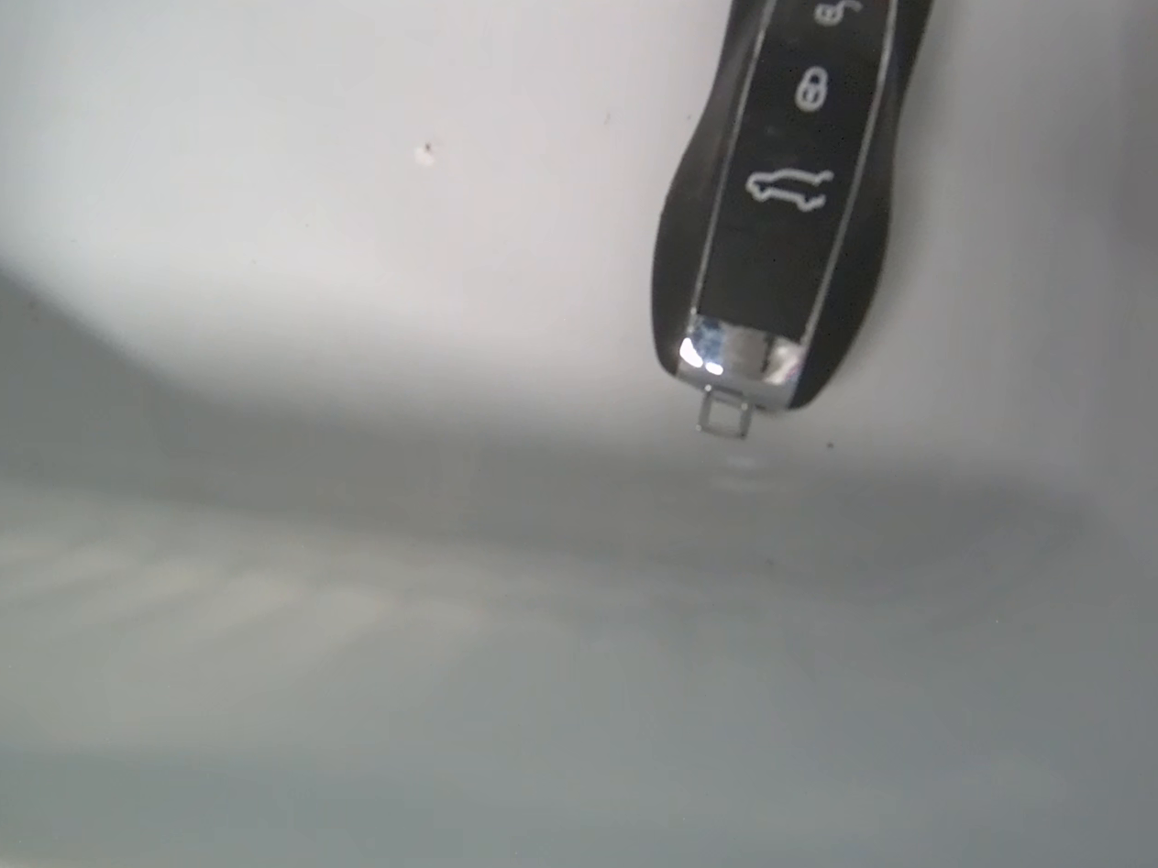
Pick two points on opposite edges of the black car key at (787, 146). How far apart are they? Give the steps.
Real size ≈ 2.7 cm
Edge pixels: (697, 128), (891, 167)
Size in the image = sqrt((891 - 697)^2 + (167 - 128)^2) = 198 px
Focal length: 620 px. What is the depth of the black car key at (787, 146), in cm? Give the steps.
Depth = focal length * real size / size in the image = 620 * 2.7 / 198 = 8.5 cm
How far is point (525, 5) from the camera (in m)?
0.108
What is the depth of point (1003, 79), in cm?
9.8
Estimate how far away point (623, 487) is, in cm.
10.0
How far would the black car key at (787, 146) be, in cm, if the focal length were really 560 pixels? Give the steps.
Depth = focal length * real size / size in the image = 560 * 2.7 / 198 = 7.6 cm
